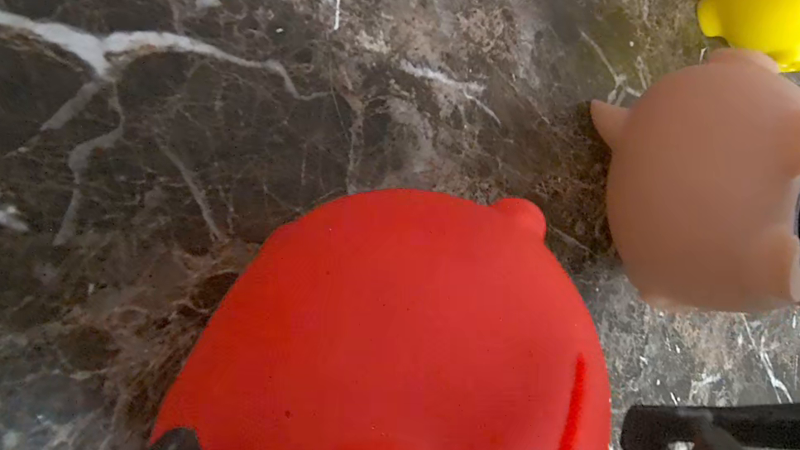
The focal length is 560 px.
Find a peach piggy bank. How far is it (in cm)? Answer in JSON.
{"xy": [734, 168], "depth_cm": 24.2}
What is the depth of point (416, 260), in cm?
11.9
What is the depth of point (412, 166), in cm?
22.4
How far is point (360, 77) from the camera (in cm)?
21.3
